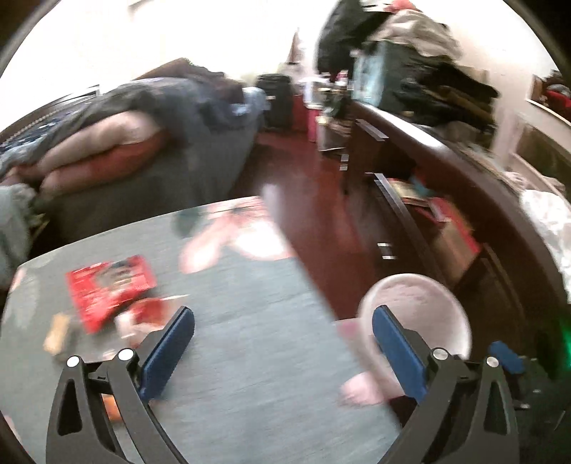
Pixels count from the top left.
Input: From the camera, how far is the spot at pixel x=303, y=196?
Output: 1406 millimeters or so.
Input: Which is more close to camera, the spot at pixel x=177, y=250 or the spot at pixel x=152, y=293?
Output: The nearer one is the spot at pixel x=152, y=293.
Input: Which is closer to where the photo was taken from, the spot at pixel x=135, y=270 or the spot at pixel x=275, y=173?
Output: Should be the spot at pixel x=135, y=270.
Input: Distance from camera to the spot at pixel x=206, y=311: does it exceed 300 millimeters?
Output: no
Input: From the camera, how far is the spot at pixel x=198, y=149?
Output: About 513 millimeters from the camera.
Input: Report the point-to-point distance between the spot at pixel x=275, y=173 and the spot at pixel x=177, y=250.
Output: Around 1472 millimeters.
